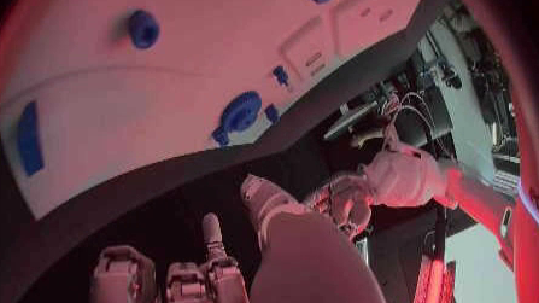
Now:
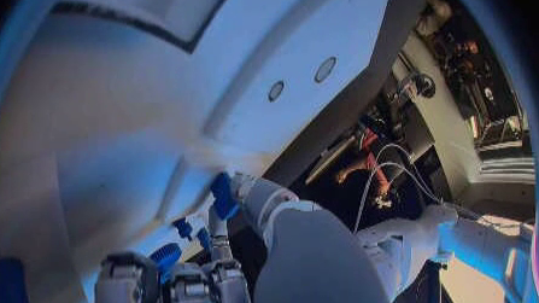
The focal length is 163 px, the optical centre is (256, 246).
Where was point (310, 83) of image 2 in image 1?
[374, 20]
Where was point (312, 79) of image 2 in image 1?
[377, 18]
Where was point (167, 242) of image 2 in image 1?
[259, 88]
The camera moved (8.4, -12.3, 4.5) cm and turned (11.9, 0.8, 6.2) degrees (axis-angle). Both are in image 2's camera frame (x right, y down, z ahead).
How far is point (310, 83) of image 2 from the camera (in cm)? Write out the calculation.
Same point in image 1: (374, 20)
Lens distortion: too large to triangulate
Depth by eye ~ 9.5 cm
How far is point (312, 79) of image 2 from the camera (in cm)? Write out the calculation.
Same point in image 1: (377, 18)
Lens distortion: too large to triangulate
Depth by eye ~ 9.1 cm
